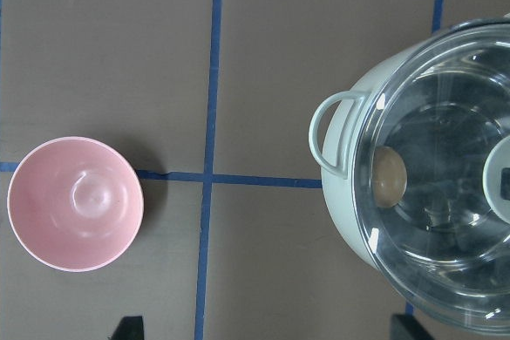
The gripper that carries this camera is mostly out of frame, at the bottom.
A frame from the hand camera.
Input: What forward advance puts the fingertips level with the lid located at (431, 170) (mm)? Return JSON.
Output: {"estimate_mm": 261}
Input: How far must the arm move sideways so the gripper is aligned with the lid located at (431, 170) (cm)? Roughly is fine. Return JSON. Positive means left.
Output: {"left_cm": -19}
